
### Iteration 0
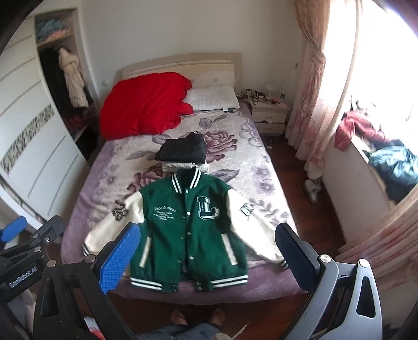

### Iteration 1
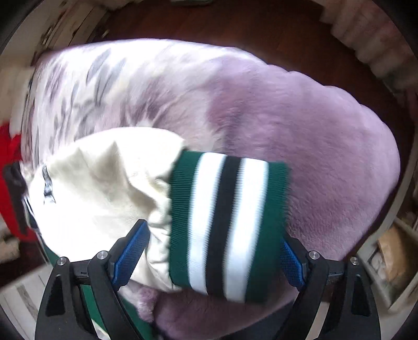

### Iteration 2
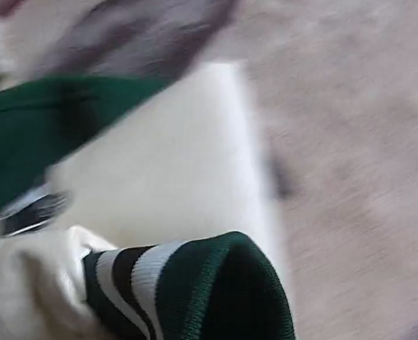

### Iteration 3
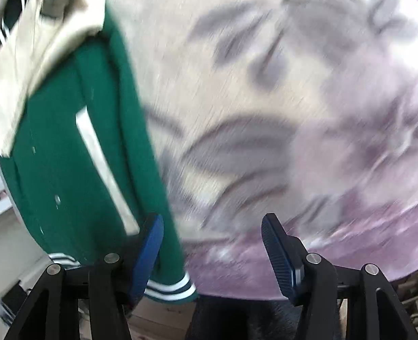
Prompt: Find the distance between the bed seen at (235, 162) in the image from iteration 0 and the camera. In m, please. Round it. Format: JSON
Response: {"result_m": 1.3}

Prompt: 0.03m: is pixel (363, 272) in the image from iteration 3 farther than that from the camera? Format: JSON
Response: {"result": true}

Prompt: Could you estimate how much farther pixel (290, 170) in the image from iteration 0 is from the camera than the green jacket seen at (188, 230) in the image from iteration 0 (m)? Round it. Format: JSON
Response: {"result_m": 1.1}

